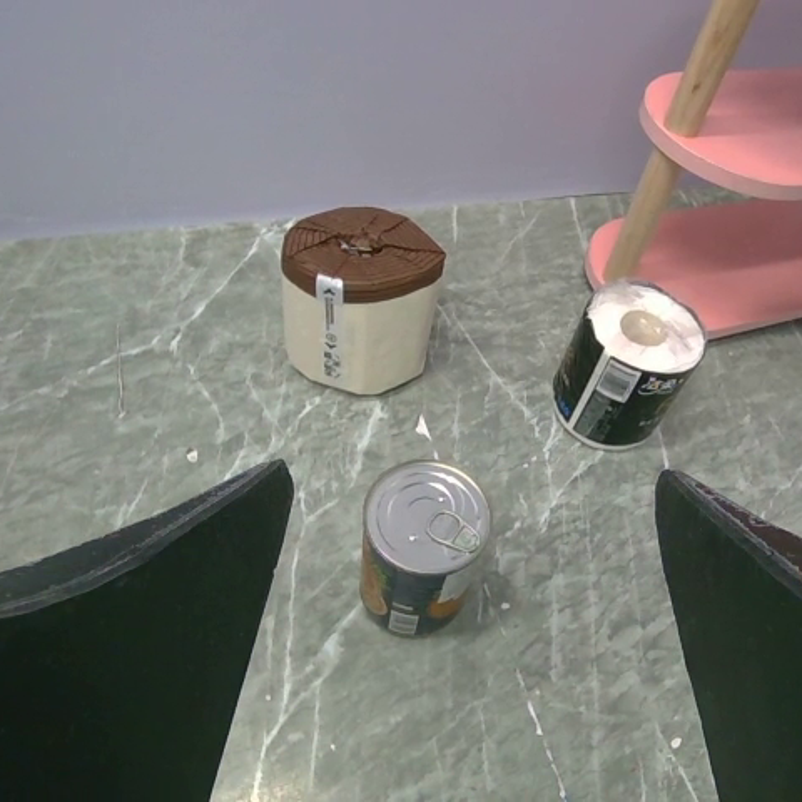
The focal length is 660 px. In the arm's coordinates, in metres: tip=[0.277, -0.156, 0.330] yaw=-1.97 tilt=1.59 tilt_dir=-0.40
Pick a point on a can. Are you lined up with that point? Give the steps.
Can: at (425, 510)
Going straight down, the gripper lands at: (380, 771)
Gap right in the picture ≈ 0.004 m
Gap up in the picture ≈ 0.114 m
Picture right, in the arm's axes = (cos(yaw), sin(yaw)) = (cos(-1.97), sin(-1.97)) = (-0.389, -0.921)
Picture up, in the arm's axes = (-sin(yaw), cos(yaw)) = (0.921, -0.389)
Move = gap right * picture right + gap up * picture up = 0.004 * (-0.389, -0.921) + 0.114 * (0.921, -0.389) = (0.103, -0.048) m
Goal = tip + move = (0.277, -0.156) + (0.103, -0.048) = (0.380, -0.204) m
Length of the move = sqrt(0.103^2 + (-0.048)^2) = 0.114 m
Lined up (within 0.02 m)? 0.114 >= 0.02, so no
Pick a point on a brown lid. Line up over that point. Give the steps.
Brown lid: at (373, 249)
Going straight down, the gripper lands at: (380, 771)
Gap right in the picture ≈ -0.054 m
Gap up in the picture ≈ 0.327 m
Picture right, in the arm's axes = (cos(yaw), sin(yaw)) = (cos(-1.97), sin(-1.97)) = (-0.389, -0.921)
Picture up, in the arm's axes = (-sin(yaw), cos(yaw)) = (0.921, -0.389)
Move = gap right * picture right + gap up * picture up = -0.054 * (-0.389, -0.921) + 0.327 * (0.921, -0.389) = (0.322, -0.077) m
Goal = tip + move = (0.277, -0.156) + (0.322, -0.077) = (0.599, -0.233) m
Length of the move = sqrt(0.322^2 + (-0.077)^2) = 0.331 m
Lined up before the move (within 0.02 m)? 0.331 >= 0.02, so no
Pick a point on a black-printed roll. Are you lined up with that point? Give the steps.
Black-printed roll: at (637, 346)
Going straight down, the gripper lands at: (380, 771)
Gap right in the picture ≈ 0.153 m
Gap up in the picture ≈ 0.275 m
Picture right, in the arm's axes = (cos(yaw), sin(yaw)) = (cos(-1.97), sin(-1.97)) = (-0.389, -0.921)
Picture up, in the arm's axes = (-sin(yaw), cos(yaw)) = (0.921, -0.389)
Move = gap right * picture right + gap up * picture up = 0.153 * (-0.389, -0.921) + 0.275 * (0.921, -0.389) = (0.194, -0.248) m
Goal = tip + move = (0.277, -0.156) + (0.194, -0.248) = (0.471, -0.404) m
Length of the move = sqrt(0.194^2 + (-0.248)^2) = 0.315 m
Lined up (within 0.02 m)? 0.315 >= 0.02, so no
